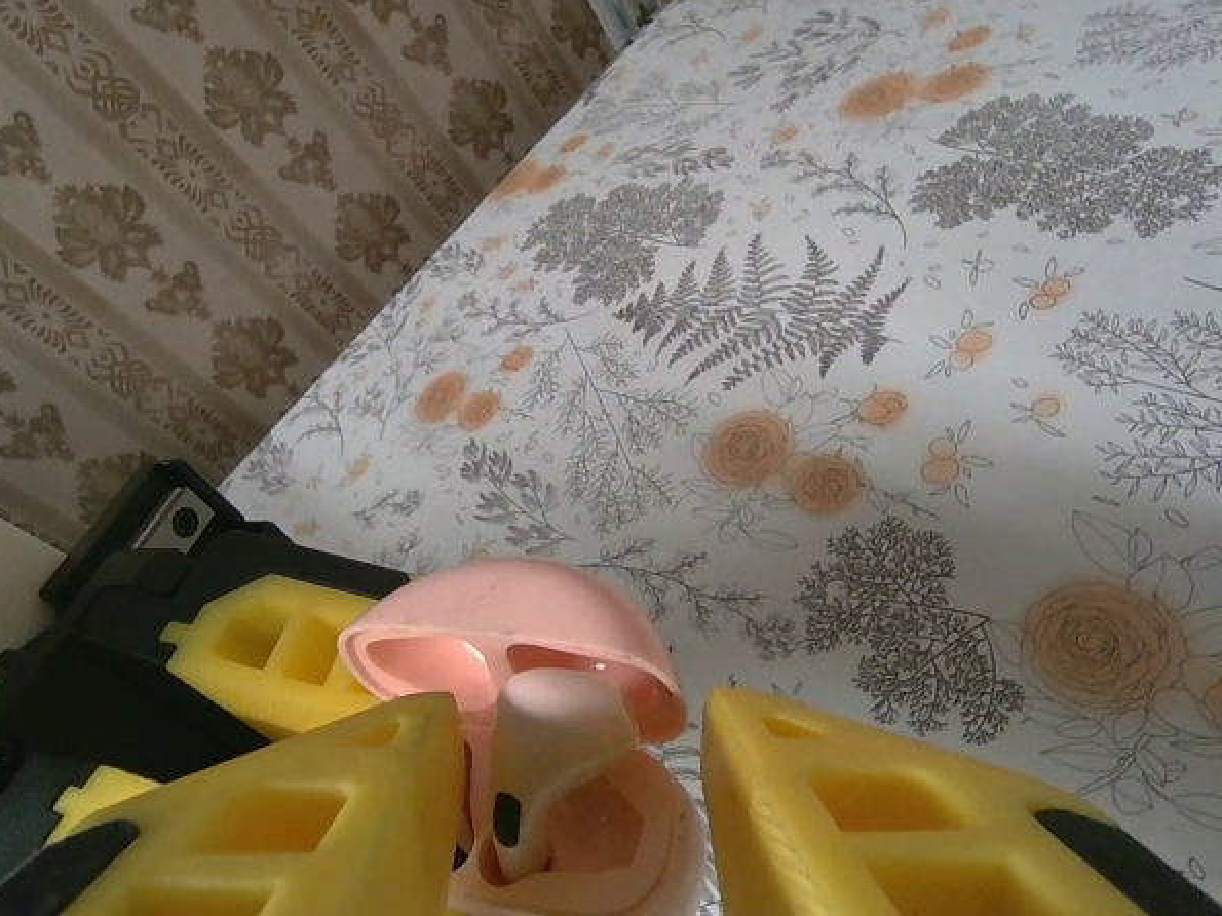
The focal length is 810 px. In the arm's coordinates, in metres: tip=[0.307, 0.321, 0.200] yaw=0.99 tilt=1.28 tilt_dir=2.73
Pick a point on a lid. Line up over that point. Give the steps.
Lid: pixel (524, 619)
Where the gripper would land: (581, 728)
Error right in the picture ≈ -0.004 m
Error up in the picture ≈ 0.012 m
Picture right, in the arm's axes = (cos(yaw), sin(yaw)) = (cos(0.99), sin(0.99)) = (0.549, 0.836)
Picture up, in the arm's axes = (-sin(yaw), cos(yaw)) = (-0.836, 0.549)
Move = error right × picture right + error up × picture up = -0.004 × (0.549, 0.836) + 0.012 × (-0.836, 0.549) = (-0.012, 0.003) m
Target = tip + move = (0.307, 0.321) + (-0.012, 0.003) = (0.295, 0.324) m
Distance to move = √((-0.012)² + 0.003²) = 0.012 m
Already lined up (within 0.02 m)? 0.012 < 0.02, so yes
